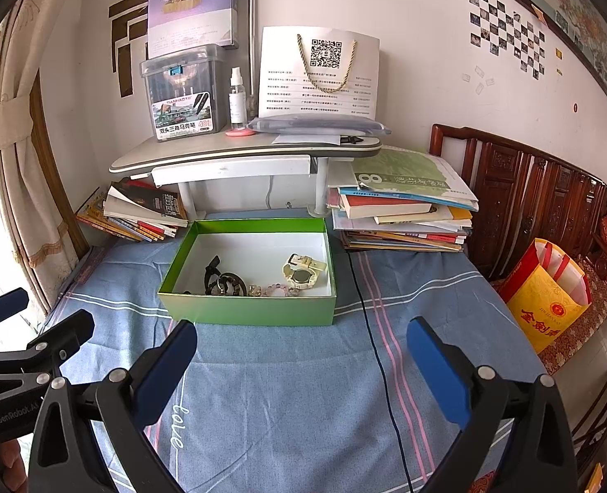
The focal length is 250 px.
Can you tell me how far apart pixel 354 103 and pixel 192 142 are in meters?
0.326

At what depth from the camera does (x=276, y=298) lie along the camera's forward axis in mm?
347

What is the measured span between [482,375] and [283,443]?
0.946 ft

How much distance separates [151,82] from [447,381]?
0.565 metres

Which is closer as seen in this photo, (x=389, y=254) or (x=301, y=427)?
(x=301, y=427)

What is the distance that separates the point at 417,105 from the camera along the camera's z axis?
0.553 metres

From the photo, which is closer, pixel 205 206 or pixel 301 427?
pixel 301 427

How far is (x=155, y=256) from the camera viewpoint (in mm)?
520

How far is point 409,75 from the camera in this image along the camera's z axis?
1.649 ft

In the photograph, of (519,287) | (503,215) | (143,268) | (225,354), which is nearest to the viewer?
(225,354)

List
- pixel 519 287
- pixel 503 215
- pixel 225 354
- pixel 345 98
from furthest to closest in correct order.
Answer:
1. pixel 503 215
2. pixel 519 287
3. pixel 345 98
4. pixel 225 354

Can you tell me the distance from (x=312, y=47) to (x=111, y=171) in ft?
1.401

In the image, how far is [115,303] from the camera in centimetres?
40.4

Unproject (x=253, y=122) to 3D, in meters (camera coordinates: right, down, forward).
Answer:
(-0.081, -0.199, 0.369)

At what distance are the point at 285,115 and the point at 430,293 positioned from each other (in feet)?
1.334

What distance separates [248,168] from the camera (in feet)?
1.133

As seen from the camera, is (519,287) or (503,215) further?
(503,215)

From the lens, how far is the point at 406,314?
40.3 centimetres

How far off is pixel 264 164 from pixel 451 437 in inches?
18.53

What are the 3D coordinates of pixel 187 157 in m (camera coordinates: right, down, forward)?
(-0.175, -0.134, 0.337)

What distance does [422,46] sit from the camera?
0.450 m

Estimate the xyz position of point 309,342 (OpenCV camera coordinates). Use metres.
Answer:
(0.009, 0.148, 0.371)

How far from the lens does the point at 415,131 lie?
600 millimetres
